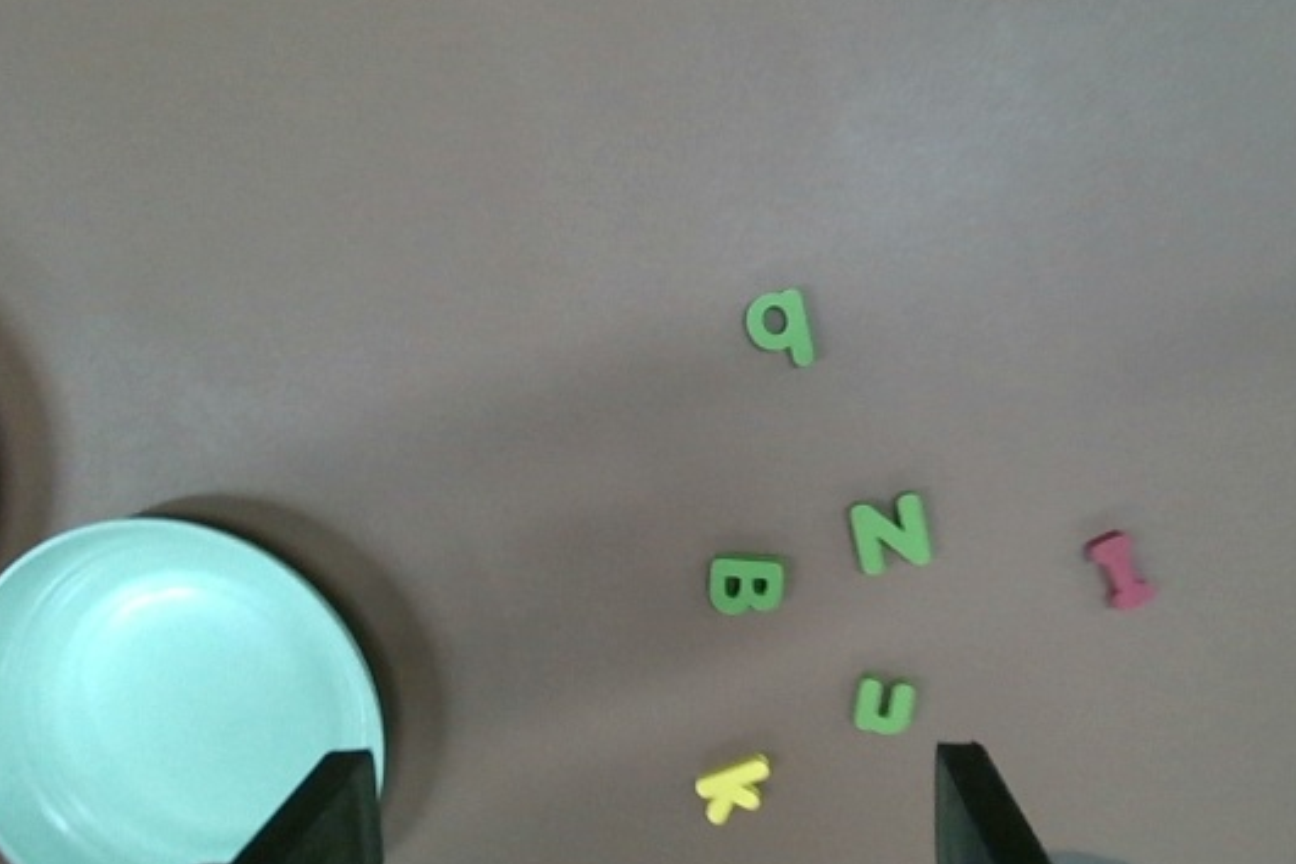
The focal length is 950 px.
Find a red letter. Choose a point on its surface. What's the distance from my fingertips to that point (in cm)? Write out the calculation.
Where the fingertips would meet: pixel (657, 760), depth ~ 16.4 cm
Red letter: pixel (1123, 569), depth ~ 39.7 cm
Forward = object depth - fingertip depth = 39.7 - 16.4 = 23.3 cm
Right of the fingertips ~ 18.1 cm
Down from the fingertips ~ 0.5 cm
Straight-line distance = sqrt(forward**2 + right**2 + down**2) = sqrt(23.3**2 + 18.1**2 + 0.5**2) = 29.5 cm
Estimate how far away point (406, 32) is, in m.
0.39
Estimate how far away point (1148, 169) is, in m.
0.38
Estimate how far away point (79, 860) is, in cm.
43.4
